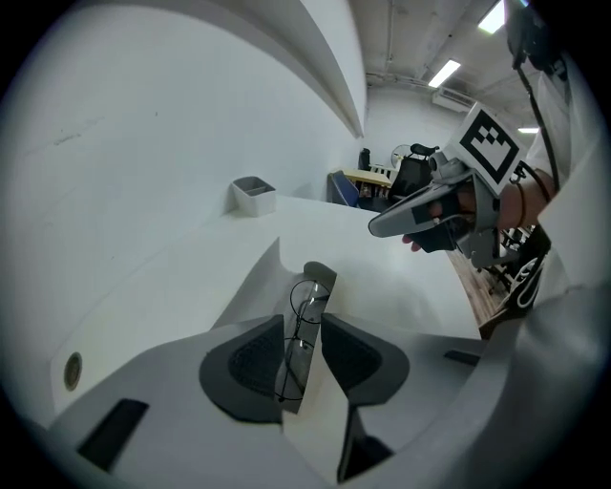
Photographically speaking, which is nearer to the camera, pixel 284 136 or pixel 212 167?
pixel 212 167

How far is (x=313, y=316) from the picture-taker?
0.157m

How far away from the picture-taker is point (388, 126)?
102.37 inches

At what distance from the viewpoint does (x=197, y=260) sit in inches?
8.90

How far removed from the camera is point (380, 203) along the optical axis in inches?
50.49

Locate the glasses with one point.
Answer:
(303,320)

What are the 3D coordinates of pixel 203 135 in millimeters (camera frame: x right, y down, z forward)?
(-226, -253, 242)

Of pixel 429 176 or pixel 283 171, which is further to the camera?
pixel 429 176

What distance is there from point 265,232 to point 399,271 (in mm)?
274

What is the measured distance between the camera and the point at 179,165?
0.736ft

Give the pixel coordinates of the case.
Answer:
(256, 287)

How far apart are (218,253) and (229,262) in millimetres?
38

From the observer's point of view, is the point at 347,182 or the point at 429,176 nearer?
the point at 347,182

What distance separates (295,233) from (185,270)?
222mm

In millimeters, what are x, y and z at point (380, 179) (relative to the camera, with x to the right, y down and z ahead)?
(693, -593, 1125)

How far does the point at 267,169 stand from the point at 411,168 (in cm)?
140.8

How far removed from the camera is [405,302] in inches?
6.79

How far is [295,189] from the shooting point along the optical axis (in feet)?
2.495

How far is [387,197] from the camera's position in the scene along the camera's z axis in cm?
136.3
